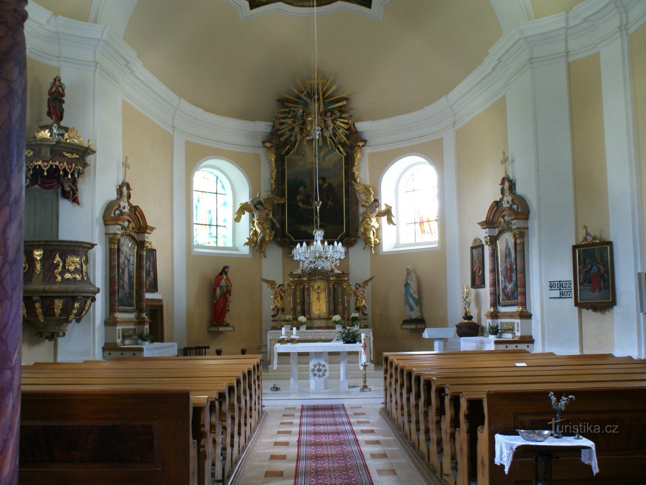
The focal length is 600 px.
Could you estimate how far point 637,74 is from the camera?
9457 millimetres

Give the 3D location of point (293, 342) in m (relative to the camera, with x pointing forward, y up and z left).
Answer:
(11.74, -1.95, 0.58)

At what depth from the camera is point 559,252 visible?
10623 millimetres

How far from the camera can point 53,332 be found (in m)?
9.02

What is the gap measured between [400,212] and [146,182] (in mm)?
6867

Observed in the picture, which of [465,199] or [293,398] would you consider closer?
[293,398]

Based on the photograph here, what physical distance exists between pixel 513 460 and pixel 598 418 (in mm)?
731

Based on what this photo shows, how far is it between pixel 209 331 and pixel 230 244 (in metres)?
2.56

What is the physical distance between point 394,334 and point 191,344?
5.15 metres

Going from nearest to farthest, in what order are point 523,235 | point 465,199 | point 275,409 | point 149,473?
point 149,473, point 275,409, point 523,235, point 465,199

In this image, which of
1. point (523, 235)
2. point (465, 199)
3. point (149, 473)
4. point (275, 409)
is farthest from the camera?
point (465, 199)

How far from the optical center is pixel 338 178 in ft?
53.2

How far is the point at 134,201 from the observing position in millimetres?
12189

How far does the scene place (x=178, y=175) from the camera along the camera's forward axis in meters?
14.5

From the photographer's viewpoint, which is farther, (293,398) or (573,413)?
(293,398)

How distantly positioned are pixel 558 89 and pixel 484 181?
9.26 ft

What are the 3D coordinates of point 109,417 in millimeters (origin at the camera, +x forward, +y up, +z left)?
(4187, -1217, 1487)

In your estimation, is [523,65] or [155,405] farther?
[523,65]

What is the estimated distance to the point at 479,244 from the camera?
13086mm

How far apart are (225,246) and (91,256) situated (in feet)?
19.8

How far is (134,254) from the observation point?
11696mm

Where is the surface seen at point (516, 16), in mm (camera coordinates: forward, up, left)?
(11429, 4306, -3686)

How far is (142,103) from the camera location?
12.8 metres
